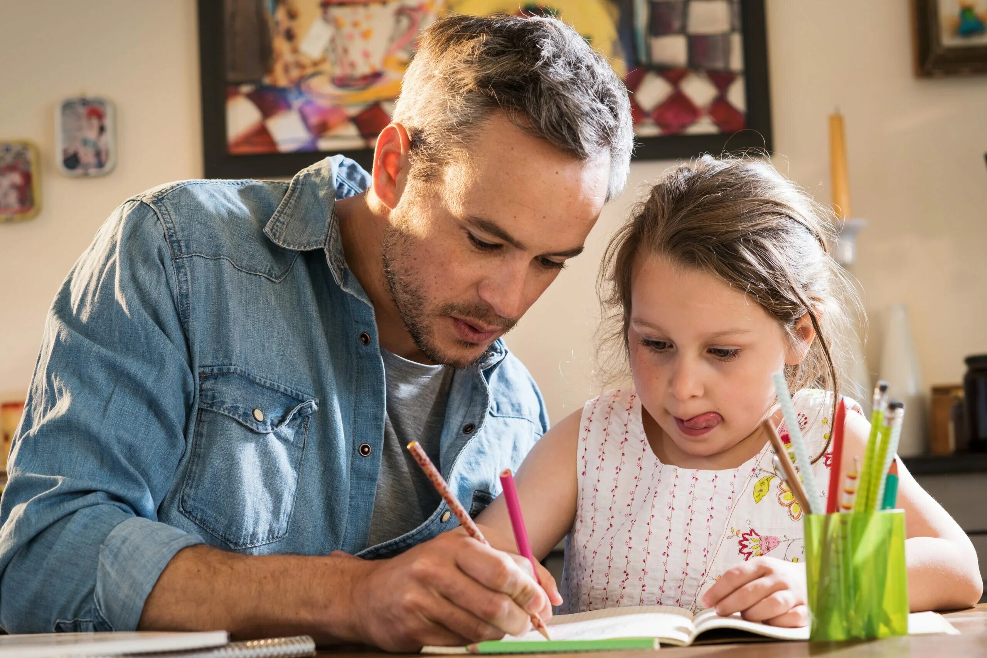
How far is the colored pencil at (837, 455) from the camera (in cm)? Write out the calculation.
Edge pixels: (840, 399), (832, 513)
True size across the line of sight ≈ 9.2 cm
Apparent size = √((840 - 832)² + (513 - 399)²) = 114 px
Focal length ≈ 970 px
Depth = focal length · true size / apparent size = 970 · 9.2 / 114 = 78.3 cm
